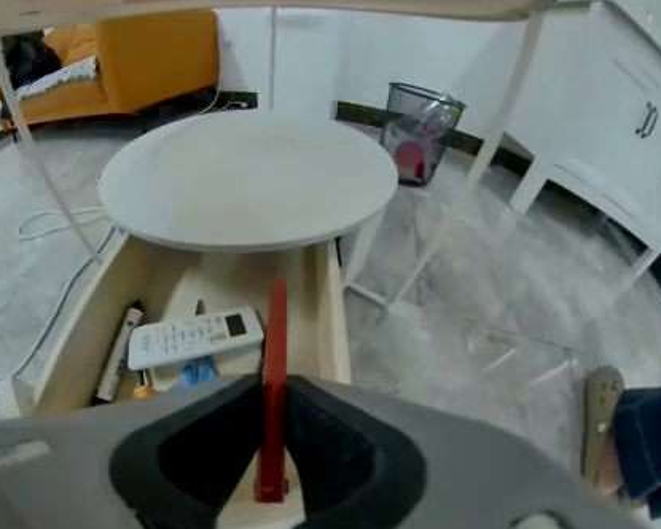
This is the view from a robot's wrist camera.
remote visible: yes
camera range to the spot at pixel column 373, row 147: 0.39 m
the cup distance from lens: not in this picture
